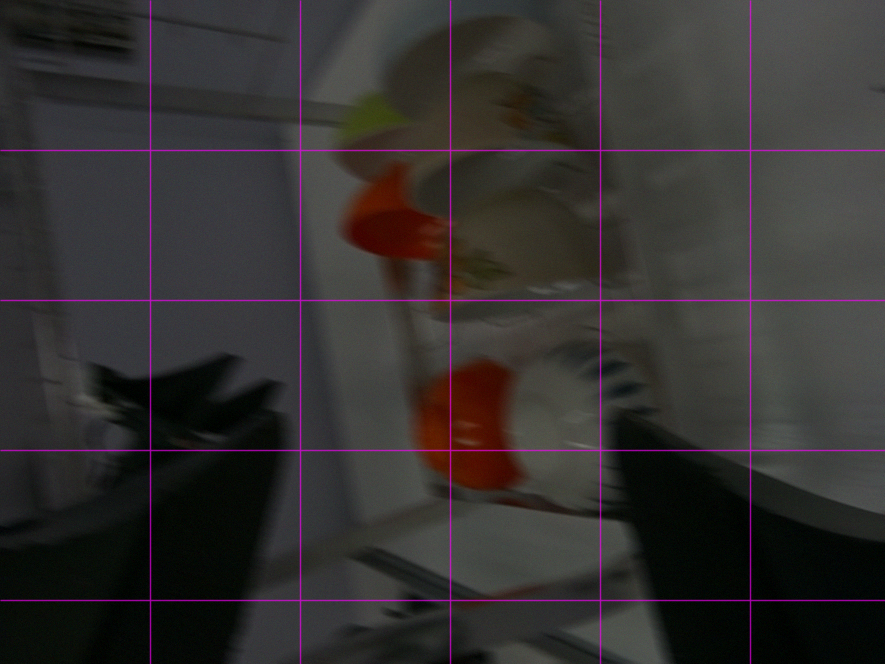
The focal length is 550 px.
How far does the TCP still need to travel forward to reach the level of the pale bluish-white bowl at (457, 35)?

25.6 centimetres

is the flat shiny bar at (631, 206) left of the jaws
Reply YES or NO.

NO

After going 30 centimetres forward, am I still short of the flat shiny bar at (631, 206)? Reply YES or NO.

NO

